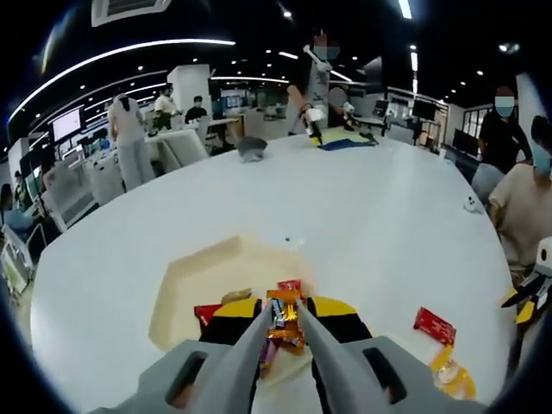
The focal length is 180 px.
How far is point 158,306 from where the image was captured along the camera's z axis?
0.526 feet

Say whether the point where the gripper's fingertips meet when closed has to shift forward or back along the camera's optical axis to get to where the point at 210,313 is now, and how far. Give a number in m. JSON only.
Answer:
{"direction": "forward", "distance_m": 0.053}

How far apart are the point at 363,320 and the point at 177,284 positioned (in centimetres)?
24.7

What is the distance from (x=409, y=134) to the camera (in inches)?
128.29

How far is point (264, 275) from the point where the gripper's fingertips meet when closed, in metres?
0.12

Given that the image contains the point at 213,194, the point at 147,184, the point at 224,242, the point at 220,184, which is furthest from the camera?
the point at 147,184

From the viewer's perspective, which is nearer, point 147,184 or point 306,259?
point 306,259

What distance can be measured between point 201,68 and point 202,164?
515.1 cm

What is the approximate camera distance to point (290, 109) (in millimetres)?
1176

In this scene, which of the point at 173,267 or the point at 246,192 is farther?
the point at 246,192

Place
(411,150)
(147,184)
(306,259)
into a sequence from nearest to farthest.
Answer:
(306,259), (147,184), (411,150)

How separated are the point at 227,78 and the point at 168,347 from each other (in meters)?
5.79

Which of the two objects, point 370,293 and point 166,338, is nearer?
point 166,338

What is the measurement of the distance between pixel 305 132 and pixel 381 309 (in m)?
1.23

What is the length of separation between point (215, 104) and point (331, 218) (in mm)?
3599

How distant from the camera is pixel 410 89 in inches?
126.90

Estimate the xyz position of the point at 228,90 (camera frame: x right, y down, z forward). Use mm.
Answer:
(-1468, -3501, 4215)

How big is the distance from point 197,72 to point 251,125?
7.911 feet

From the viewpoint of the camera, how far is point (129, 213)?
390mm

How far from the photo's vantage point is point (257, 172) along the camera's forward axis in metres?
0.57

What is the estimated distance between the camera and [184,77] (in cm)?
337.4

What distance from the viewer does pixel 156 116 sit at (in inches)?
79.36

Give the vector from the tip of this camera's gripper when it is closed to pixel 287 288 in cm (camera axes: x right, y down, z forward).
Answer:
(1.1, 4.3, 8.9)

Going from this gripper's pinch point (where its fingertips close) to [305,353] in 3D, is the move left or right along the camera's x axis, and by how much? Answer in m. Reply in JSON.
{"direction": "right", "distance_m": 0.028}

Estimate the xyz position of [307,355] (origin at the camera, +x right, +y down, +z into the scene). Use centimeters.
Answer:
(2.7, 14.2, 14.0)

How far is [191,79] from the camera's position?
355.1cm

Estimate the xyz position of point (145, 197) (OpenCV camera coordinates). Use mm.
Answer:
(-427, -48, 463)
